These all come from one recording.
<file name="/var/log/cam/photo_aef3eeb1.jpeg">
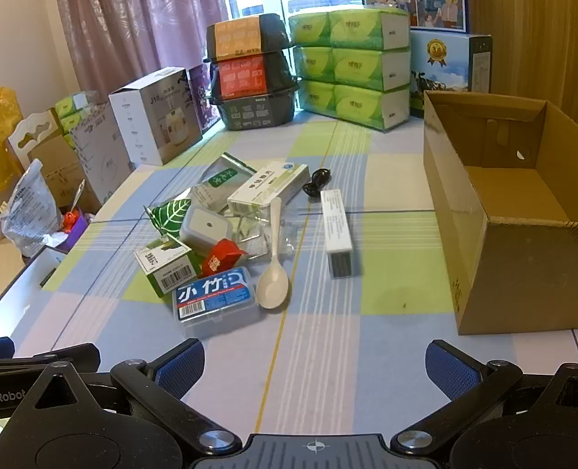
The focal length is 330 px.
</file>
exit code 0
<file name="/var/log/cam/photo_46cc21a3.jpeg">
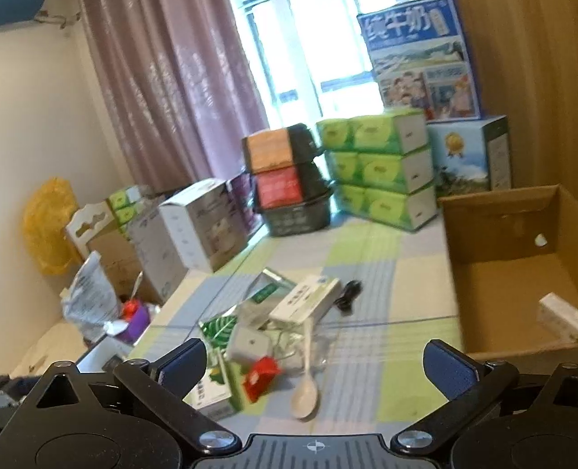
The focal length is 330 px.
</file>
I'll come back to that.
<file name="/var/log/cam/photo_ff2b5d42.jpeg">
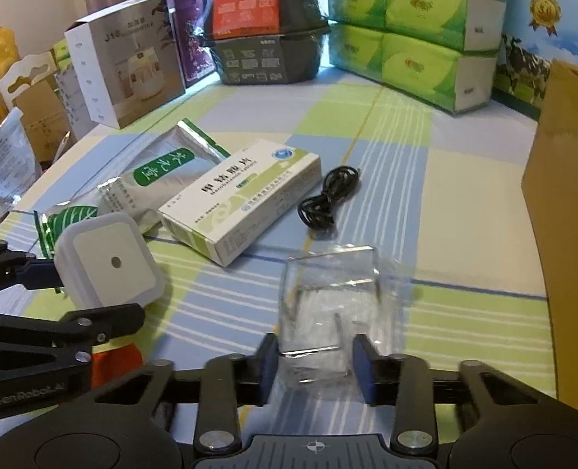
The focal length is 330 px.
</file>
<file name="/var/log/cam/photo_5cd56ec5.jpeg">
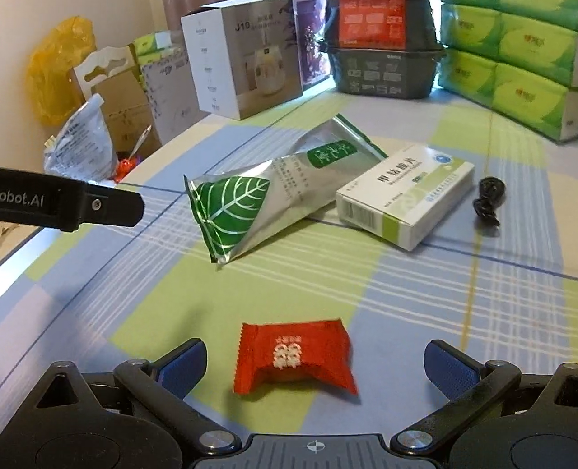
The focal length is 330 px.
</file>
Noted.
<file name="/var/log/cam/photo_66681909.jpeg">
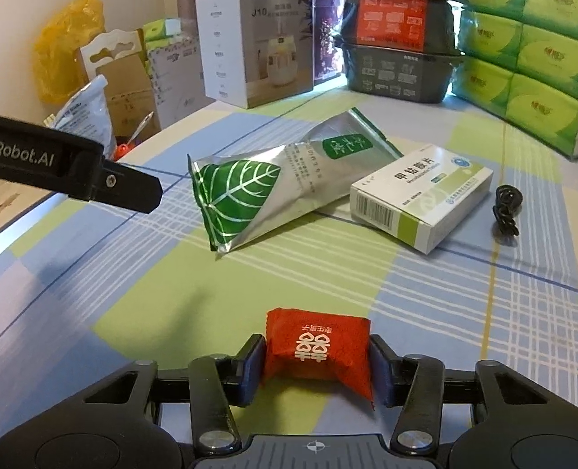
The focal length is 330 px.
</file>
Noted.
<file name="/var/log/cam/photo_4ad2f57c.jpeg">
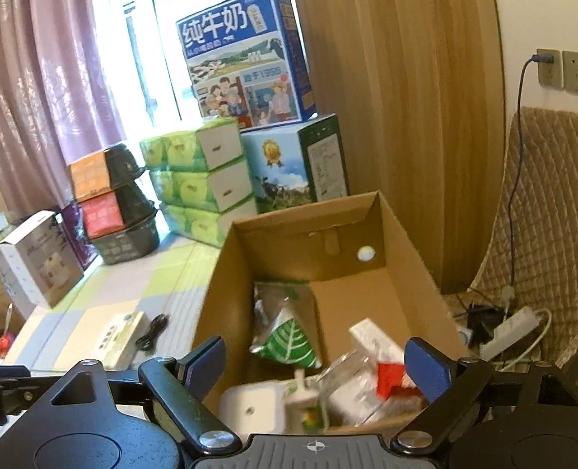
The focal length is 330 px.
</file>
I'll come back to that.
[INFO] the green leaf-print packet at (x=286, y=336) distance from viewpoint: 37 cm
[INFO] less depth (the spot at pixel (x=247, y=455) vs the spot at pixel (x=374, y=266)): The spot at pixel (x=247, y=455)
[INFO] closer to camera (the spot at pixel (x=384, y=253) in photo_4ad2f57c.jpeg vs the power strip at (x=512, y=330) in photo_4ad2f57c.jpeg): The spot at pixel (x=384, y=253) in photo_4ad2f57c.jpeg
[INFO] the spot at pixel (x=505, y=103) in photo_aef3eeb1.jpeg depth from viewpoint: 42 cm
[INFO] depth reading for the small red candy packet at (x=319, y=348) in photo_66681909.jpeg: 12 cm
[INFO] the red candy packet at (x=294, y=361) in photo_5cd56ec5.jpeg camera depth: 15 cm
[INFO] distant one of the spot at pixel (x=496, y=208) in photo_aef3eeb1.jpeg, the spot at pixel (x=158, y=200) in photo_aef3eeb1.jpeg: The spot at pixel (x=158, y=200) in photo_aef3eeb1.jpeg
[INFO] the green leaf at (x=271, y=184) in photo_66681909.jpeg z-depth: 24 cm
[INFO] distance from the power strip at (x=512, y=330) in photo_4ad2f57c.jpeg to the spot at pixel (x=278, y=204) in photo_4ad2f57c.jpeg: 57 cm
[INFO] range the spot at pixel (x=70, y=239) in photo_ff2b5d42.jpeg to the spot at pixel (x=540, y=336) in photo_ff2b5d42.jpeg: 29 cm
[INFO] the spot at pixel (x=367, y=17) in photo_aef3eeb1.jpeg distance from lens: 52 cm
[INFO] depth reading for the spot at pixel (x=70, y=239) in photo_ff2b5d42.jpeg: 17 cm
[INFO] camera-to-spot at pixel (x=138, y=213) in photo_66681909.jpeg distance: 29 cm
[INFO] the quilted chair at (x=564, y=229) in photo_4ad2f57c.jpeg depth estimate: 52 cm
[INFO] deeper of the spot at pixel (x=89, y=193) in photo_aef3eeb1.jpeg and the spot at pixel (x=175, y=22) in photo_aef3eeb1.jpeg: The spot at pixel (x=175, y=22) in photo_aef3eeb1.jpeg
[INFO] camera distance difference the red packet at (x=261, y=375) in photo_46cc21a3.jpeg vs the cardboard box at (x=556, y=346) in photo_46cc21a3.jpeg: 23 cm
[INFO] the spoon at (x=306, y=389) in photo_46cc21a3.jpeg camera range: 40 cm
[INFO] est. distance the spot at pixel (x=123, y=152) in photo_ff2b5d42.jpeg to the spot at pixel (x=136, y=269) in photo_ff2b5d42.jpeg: 27 cm
